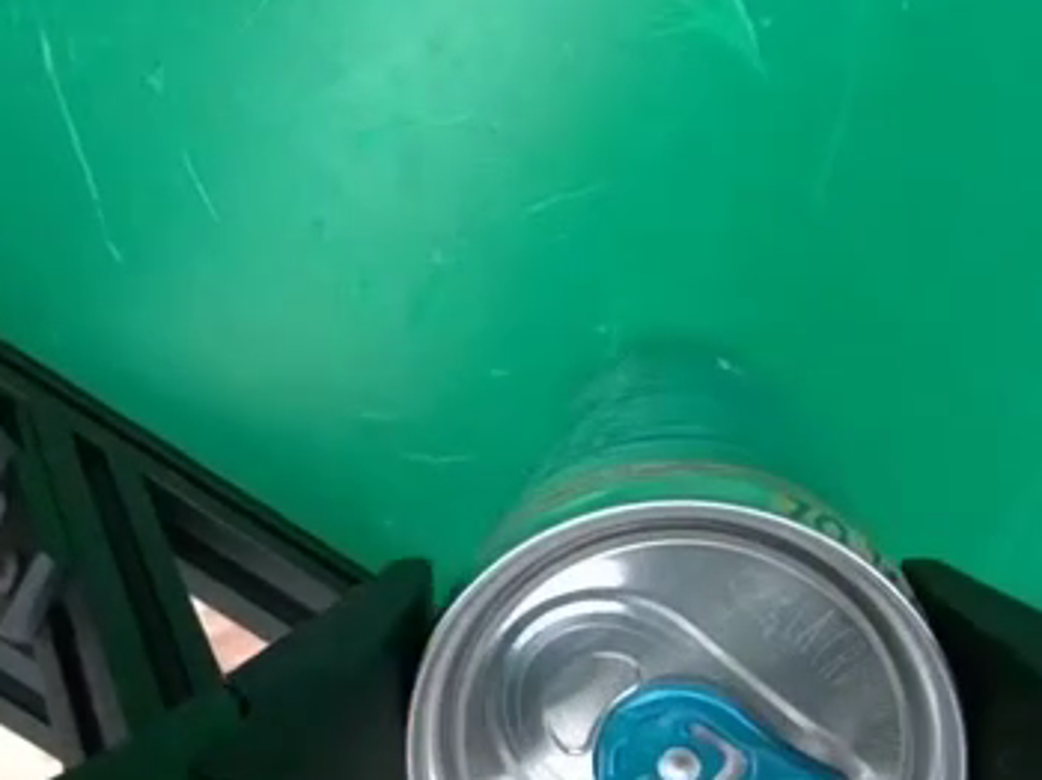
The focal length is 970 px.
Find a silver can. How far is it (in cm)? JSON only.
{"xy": [692, 727], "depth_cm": 9.0}
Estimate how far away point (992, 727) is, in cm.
8.7
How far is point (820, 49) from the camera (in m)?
0.20
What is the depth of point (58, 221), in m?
0.21
